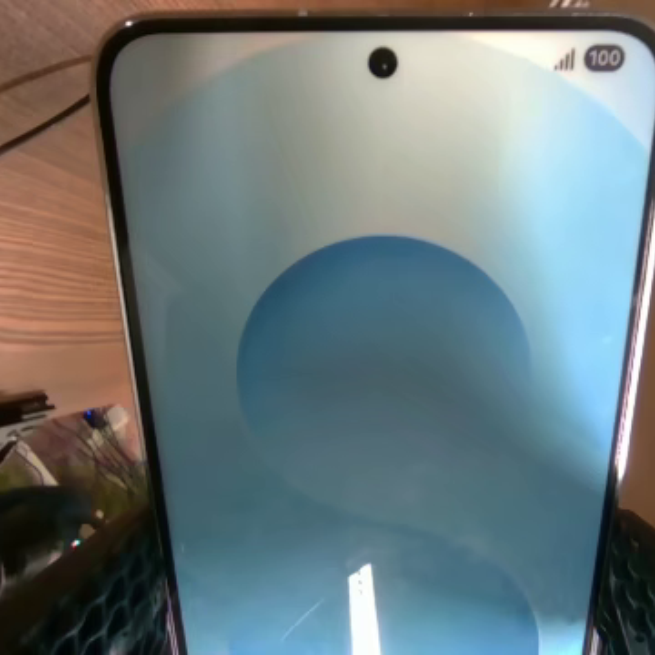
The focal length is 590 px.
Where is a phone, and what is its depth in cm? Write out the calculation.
Location: (384, 173)
Edge pixels: (128, 335), (641, 335)
Span in pixels = 641 - 128 = 513 px
Real span ≈ 6.8 cm
Depth = focal length × real span / span in pixels = 590 × 6.8 / 513 = 7.8 cm
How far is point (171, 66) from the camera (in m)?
0.068
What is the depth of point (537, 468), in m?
0.083
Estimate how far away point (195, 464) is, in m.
0.082
